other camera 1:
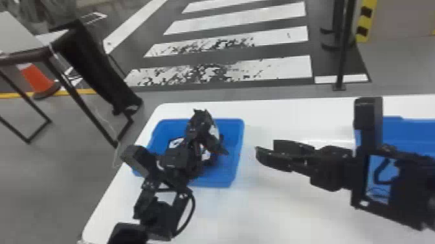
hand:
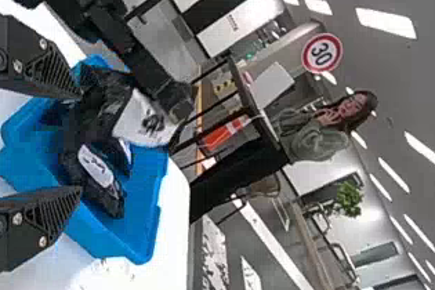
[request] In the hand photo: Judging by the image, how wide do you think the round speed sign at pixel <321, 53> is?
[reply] 0.40 meters.
